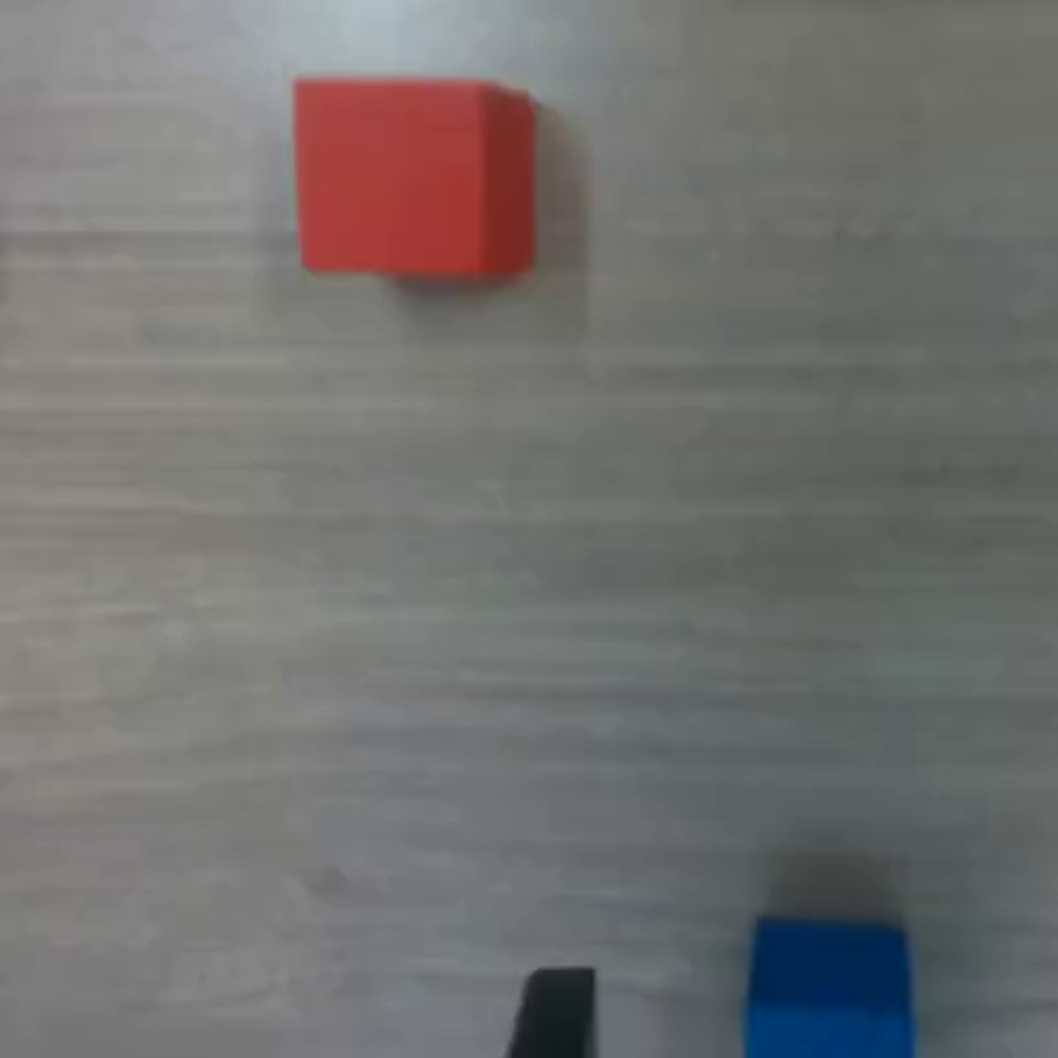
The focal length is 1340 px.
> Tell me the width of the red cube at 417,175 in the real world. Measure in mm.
34
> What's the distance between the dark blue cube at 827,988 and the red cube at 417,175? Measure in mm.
132
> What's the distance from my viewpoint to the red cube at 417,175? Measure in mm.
175
